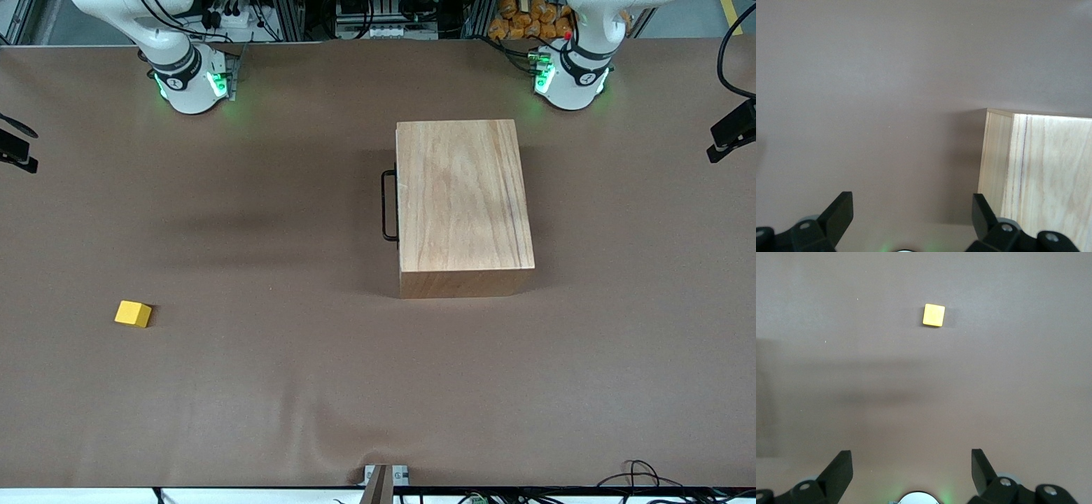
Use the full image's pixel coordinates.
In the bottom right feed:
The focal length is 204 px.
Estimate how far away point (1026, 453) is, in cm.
65.0
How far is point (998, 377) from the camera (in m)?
0.595
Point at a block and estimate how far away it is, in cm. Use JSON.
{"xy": [934, 315], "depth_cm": 51.8}
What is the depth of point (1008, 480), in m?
0.104
